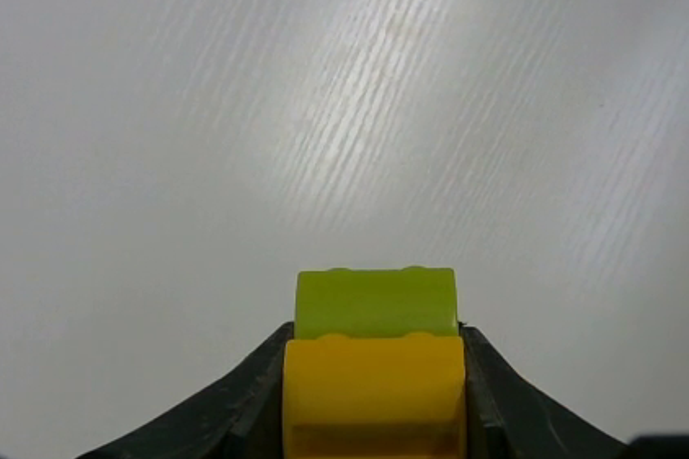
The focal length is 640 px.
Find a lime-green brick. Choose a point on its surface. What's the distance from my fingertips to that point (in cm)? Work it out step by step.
Where the fingertips would meet: pixel (382, 342), depth ≈ 14.9 cm
Lime-green brick: pixel (356, 303), depth ≈ 12.4 cm
Forward = object depth - fingertip depth = 12.4 - 14.9 = -2.5 cm
Right of the fingertips ≈ -0.4 cm
Down from the fingertips ≈ -1.1 cm
Distance = sqrt(forward^2 + right^2 + down^2) = sqrt((-2.5)^2 + (-0.4)^2 + (-1.1)^2) = 2.8 cm
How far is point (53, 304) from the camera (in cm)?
26.9
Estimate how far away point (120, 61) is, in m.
0.270
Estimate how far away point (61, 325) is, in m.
0.270
